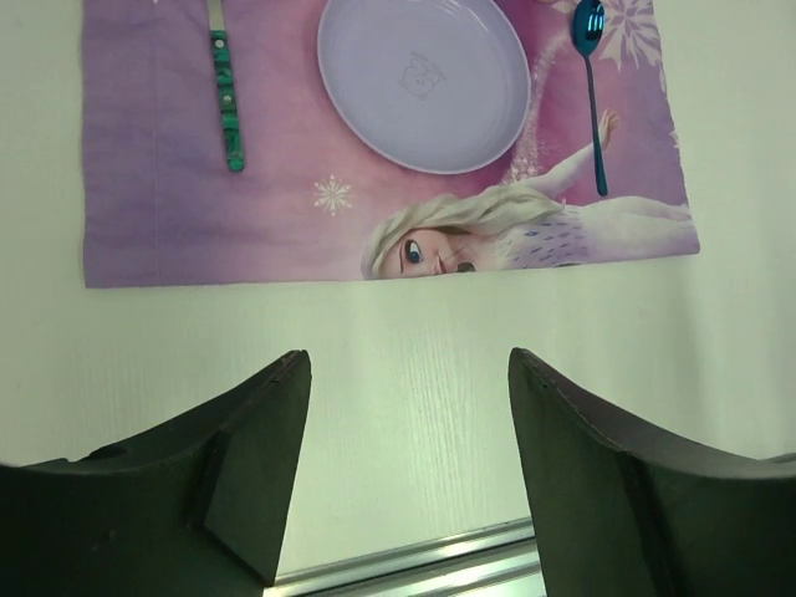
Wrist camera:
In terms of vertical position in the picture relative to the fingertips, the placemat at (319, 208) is further up.
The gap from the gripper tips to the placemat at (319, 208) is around 0.280 metres.
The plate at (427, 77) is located 0.370 metres from the end effector's fingertips.
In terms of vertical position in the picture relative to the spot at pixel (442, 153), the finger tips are further down.
